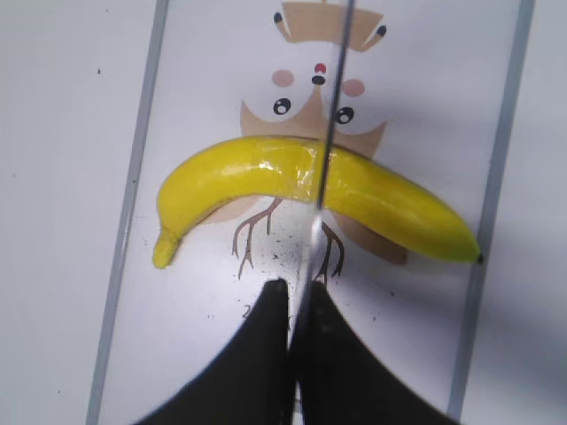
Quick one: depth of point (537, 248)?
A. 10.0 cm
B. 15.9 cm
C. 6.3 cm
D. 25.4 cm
D.
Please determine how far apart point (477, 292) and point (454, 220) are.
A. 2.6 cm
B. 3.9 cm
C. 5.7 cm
C.
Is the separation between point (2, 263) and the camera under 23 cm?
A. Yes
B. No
B.
